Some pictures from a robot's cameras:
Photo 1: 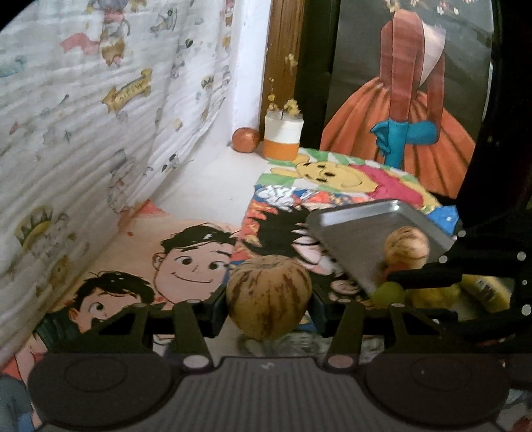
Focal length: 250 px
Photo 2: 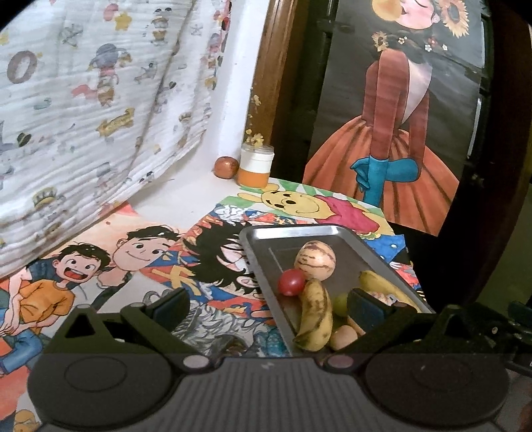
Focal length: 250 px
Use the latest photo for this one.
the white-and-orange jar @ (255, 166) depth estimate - 576 mm
